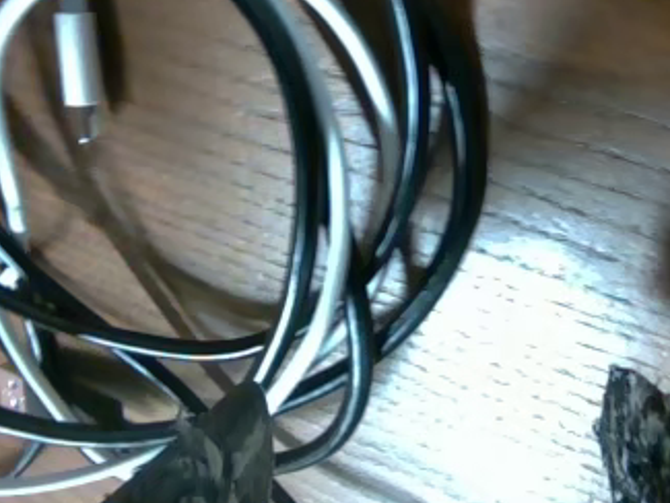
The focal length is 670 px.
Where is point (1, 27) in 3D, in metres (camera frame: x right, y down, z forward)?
(-0.059, -0.040, 0.125)

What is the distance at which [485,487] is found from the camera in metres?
0.139

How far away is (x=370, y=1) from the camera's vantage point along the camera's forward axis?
0.103 meters

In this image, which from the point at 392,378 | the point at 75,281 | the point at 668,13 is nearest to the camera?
the point at 668,13

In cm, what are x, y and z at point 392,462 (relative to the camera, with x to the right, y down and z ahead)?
(1.3, 4.6, 14.9)

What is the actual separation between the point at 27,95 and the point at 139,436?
77 millimetres

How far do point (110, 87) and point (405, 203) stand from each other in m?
0.066

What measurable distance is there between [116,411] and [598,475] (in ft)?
0.390

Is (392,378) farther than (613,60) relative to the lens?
Yes

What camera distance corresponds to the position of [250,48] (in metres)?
0.117

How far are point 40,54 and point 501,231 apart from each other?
9.9cm

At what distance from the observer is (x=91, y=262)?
163 millimetres

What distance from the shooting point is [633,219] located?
0.099 m

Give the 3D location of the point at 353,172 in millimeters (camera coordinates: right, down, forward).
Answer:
(4, -14, 119)

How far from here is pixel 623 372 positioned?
4.34 inches

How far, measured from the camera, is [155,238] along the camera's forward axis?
0.490 feet

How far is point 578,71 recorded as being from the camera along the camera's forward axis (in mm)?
93

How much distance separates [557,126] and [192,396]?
104 millimetres

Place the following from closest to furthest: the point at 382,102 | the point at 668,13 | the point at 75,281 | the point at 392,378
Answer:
the point at 668,13 → the point at 382,102 → the point at 392,378 → the point at 75,281

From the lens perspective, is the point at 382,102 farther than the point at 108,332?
No

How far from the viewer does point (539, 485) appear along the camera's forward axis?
13.3 centimetres

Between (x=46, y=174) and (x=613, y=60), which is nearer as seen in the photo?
(x=613, y=60)

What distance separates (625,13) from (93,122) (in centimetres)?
10.3
